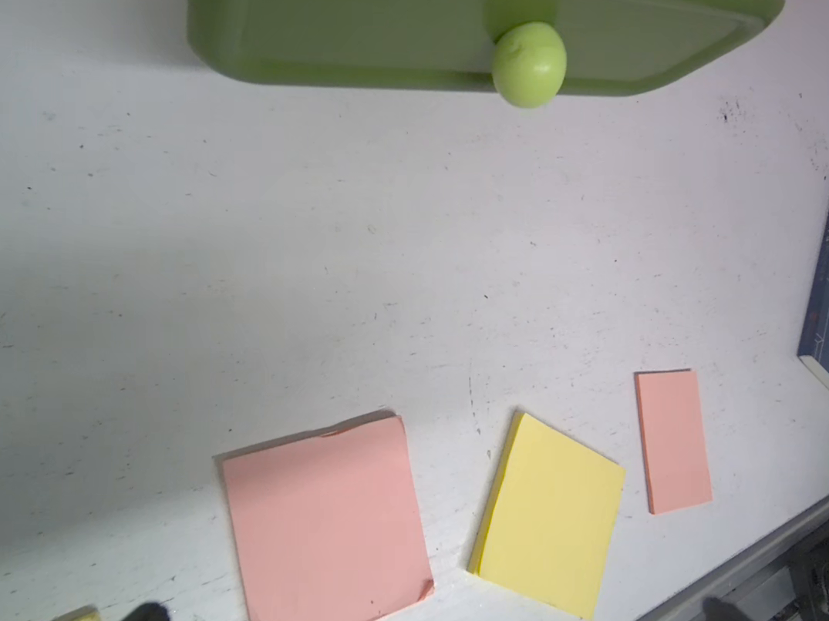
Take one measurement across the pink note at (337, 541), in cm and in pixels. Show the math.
Real span ≈ 7.5 cm
Edges: (239, 561), (421, 526)
Span in the image = √((421 − 239)² + (561 − 526)²) = 185 px
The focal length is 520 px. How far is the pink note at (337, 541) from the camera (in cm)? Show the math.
Distance from the camera = focal length × real span / span in the image = 520 × 7.5 / 185 = 21.1 cm
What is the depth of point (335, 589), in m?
0.213
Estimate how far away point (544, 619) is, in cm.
26.3
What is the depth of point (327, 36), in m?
0.138
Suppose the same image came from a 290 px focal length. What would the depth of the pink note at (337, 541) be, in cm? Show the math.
Distance from the camera = focal length × real span / span in the image = 290 × 7.5 / 185 = 11.8 cm
